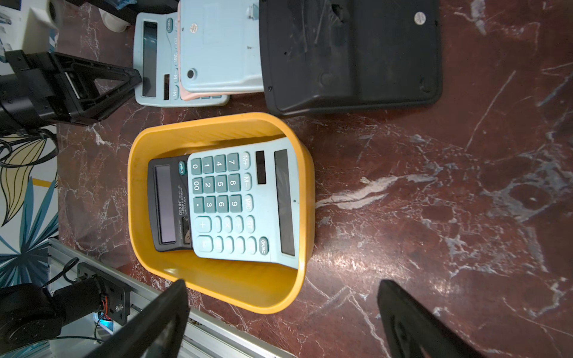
Which way and how far, horizontally and vertically, to line the fingers up with the light blue calculator at [156, 61]? I need it in cm. Tell me briefly.
Just 18.2 centimeters to the left and 9.6 centimeters up.
What's the approach-axis offset to the light blue calculator at [156, 61] from the fingertips? I need it in cm. Tell me briefly.
Approximately 26.1 centimeters.
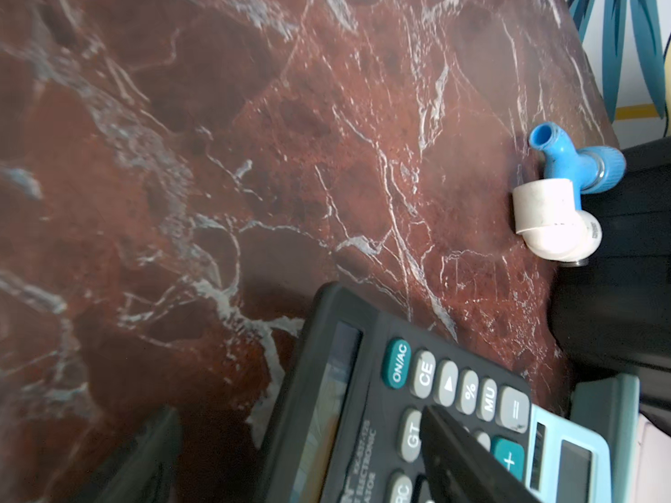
Which way and how far, horizontally and vertically, to line the fingers up with the blue tap? I need it in cm. Tell me briefly.
Just 23.6 centimeters to the right and 3.3 centimeters up.
What's the approach-axis offset to the white pipe fitting from the fingertips? I need it in cm. Tell me briefly.
Approximately 12.1 centimeters.
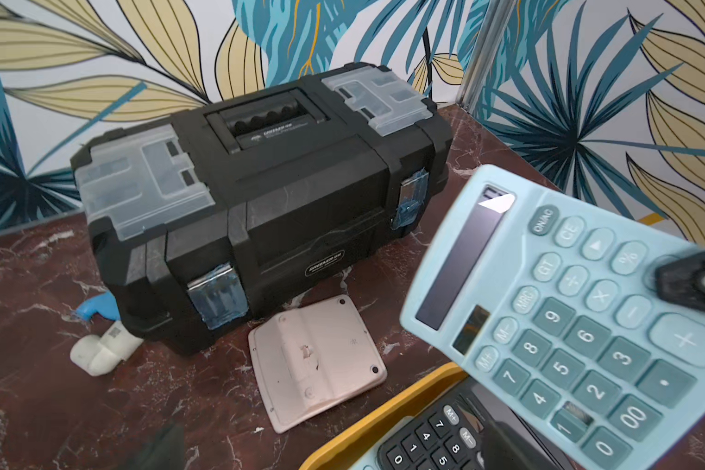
Which way and how far, horizontally and vertically, to line the fingers up with the toolbox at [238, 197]? I need it in cm. Tell me briefly.
Just 8.6 centimeters to the left and 0.7 centimeters up.
What's the approach-axis offset to the calculator at [531, 298] from the fingertips? I need it in cm. Tell me briefly.
Approximately 9.4 centimeters.
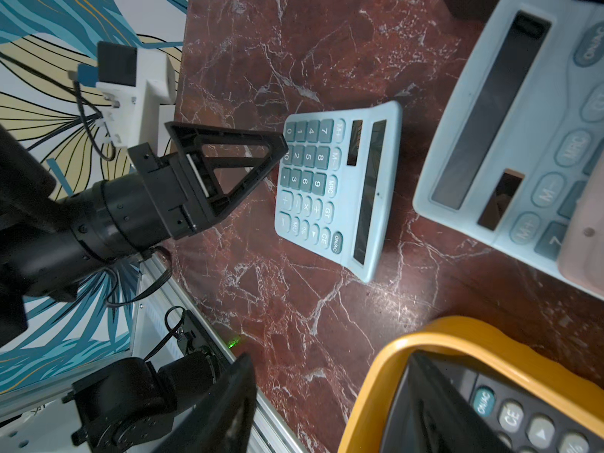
Which way and how far, horizontally and vertically, to line the fingers up with the light blue calculator at [563, 59]? I need it in cm. Tell me briefly.
Just 11.8 centimeters to the right and 10.0 centimeters up.
What's the approach-axis offset to the light blue calculator at [563, 59] from the fingertips? I need it in cm. Tell me briefly.
Approximately 8.9 centimeters.
